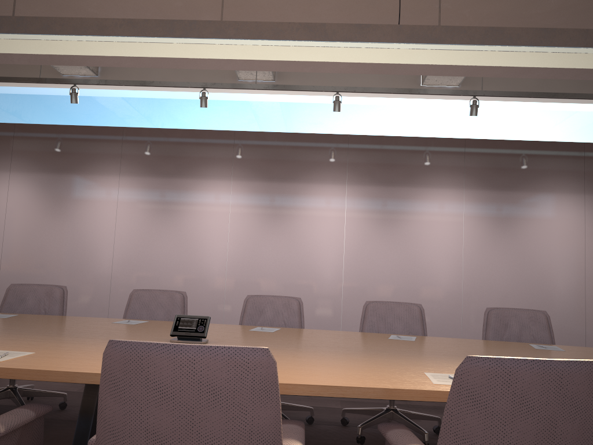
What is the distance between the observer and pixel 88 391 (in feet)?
6.98

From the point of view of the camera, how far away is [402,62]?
2.99 m

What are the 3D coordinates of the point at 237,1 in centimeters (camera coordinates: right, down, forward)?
(-43, -161, 374)

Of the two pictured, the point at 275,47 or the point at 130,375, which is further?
the point at 275,47

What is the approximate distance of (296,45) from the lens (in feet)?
9.33

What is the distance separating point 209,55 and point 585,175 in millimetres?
5708

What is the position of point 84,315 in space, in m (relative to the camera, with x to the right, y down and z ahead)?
(-2.84, 1.25, 6.89)

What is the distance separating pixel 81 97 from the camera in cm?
754

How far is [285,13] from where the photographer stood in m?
3.89

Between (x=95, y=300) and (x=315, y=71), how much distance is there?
4.29m

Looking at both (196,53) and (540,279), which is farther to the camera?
(540,279)

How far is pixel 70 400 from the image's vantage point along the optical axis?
428 centimetres

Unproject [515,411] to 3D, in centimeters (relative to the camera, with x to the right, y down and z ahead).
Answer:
(60, 52, 141)

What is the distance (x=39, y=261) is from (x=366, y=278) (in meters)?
4.43

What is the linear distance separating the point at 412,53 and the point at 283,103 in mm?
4669

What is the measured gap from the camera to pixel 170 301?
13.9 ft

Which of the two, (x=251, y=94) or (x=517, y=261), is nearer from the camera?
(x=517, y=261)

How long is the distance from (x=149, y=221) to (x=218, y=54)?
4.37 meters

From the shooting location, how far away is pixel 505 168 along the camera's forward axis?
6.81 metres

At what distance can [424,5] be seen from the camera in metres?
3.68

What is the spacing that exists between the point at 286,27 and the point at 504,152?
4.88 m

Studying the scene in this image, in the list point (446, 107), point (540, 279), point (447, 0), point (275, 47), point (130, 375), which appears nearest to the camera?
point (130, 375)

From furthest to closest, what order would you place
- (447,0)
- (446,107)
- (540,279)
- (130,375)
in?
(446,107)
(540,279)
(447,0)
(130,375)
